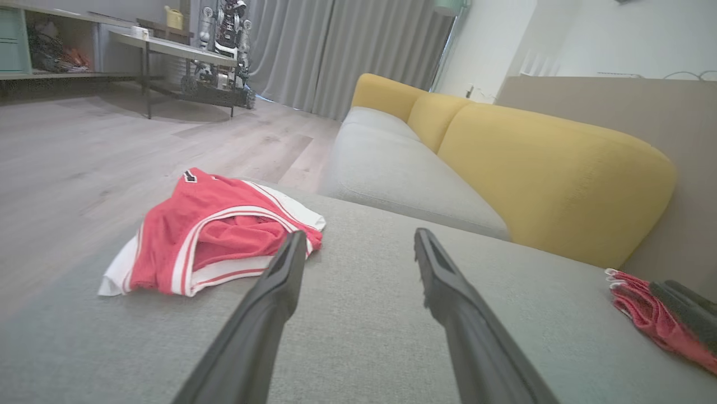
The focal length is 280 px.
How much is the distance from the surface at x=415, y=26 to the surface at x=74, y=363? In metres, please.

3.77 m

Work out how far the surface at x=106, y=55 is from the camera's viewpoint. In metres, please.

1.82 m

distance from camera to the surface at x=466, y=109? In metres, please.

1.49 m

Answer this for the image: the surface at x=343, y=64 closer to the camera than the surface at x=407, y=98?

no

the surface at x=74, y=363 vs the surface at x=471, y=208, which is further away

the surface at x=471, y=208

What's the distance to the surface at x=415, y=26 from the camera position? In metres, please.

3.18 m

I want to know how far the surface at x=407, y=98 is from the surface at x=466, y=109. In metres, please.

1.27 m

